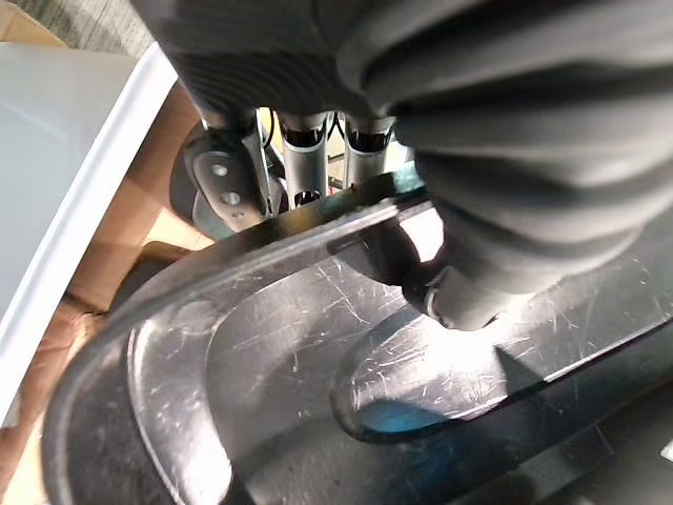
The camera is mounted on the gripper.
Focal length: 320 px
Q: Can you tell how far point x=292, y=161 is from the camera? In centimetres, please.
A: That's 14.3 cm.
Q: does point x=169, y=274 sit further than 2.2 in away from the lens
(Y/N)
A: Y
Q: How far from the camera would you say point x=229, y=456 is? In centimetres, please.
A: Its depth is about 17.2 cm.
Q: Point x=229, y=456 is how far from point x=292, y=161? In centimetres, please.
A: Looks like 15.7 cm.
